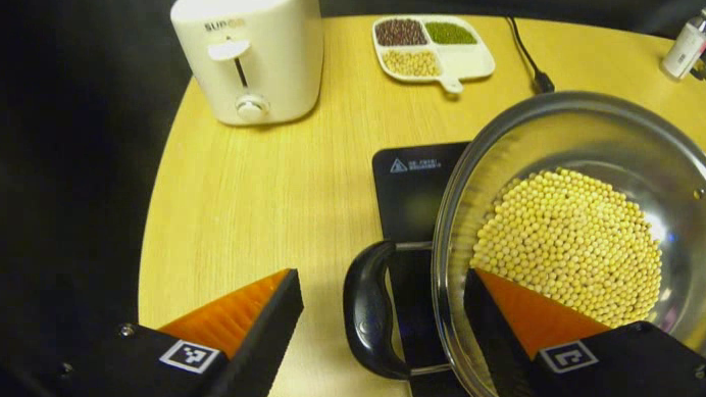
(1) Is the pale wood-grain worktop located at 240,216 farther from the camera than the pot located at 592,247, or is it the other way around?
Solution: the pale wood-grain worktop
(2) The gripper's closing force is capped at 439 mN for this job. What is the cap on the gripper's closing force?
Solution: 439 mN
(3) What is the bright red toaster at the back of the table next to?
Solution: The toaster is white, not red, and it stands to the left of the divided dish.
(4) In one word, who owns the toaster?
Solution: Unknown
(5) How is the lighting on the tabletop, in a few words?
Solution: Bright, with a warm yellowish tint
